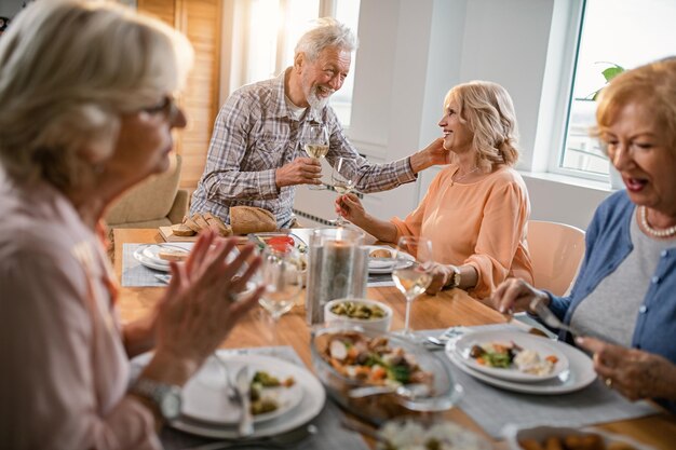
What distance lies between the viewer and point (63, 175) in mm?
828

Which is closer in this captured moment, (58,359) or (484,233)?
(58,359)

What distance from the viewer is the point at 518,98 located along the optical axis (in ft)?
11.6

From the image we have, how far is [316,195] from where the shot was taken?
500cm

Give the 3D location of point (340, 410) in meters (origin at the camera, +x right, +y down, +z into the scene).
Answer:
(0.00, 0.31, 1.02)

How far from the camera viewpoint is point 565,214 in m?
3.07

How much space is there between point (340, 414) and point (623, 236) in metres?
0.90

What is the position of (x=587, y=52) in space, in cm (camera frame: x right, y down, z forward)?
(137, -95, 335)

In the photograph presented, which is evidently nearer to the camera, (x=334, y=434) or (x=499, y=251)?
(x=334, y=434)

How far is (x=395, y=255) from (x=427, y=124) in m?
2.13

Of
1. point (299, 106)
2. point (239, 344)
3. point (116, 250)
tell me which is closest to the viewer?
point (239, 344)

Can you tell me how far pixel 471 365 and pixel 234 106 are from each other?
1.76 meters

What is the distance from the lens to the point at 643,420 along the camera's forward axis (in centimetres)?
108

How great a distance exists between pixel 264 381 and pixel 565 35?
3.03 meters

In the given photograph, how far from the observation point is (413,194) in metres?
3.96

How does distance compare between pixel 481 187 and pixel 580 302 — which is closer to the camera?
pixel 580 302

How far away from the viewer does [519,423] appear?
103cm

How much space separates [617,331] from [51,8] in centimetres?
131

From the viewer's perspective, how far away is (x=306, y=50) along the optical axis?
262 cm

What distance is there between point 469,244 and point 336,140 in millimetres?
1021

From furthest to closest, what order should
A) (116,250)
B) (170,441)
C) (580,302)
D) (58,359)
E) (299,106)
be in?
(299,106) → (116,250) → (580,302) → (170,441) → (58,359)

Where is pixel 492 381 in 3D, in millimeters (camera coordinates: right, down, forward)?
(292, 295, 1150)

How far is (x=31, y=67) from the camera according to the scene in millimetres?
771
